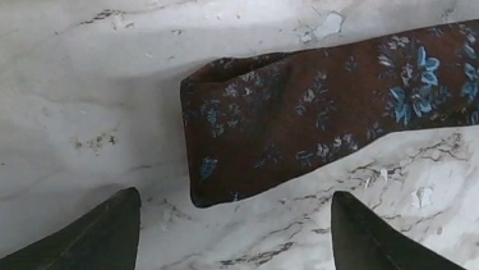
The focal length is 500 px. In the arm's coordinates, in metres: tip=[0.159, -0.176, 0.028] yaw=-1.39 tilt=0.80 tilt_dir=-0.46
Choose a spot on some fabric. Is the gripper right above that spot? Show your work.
Fabric: at (271, 118)
Where the gripper would land: (234, 201)
Offset right in the picture: about 0.010 m
Offset up in the picture: about 0.026 m
Picture right, in the arm's axes = (cos(yaw), sin(yaw)) = (cos(-1.39), sin(-1.39)) = (0.180, -0.984)
Picture up, in the arm's axes = (-sin(yaw), cos(yaw)) = (0.984, 0.180)
Move = offset right * picture right + offset up * picture up = 0.010 * (0.180, -0.984) + 0.026 * (0.984, 0.180) = (0.027, -0.005) m
Target = tip + move = (0.159, -0.176) + (0.027, -0.005) = (0.186, -0.181) m
Length of the move = sqrt(0.027^2 + (-0.005)^2) = 0.027 m
Lined up (within 0.02 m)? 0.027 >= 0.02, so no
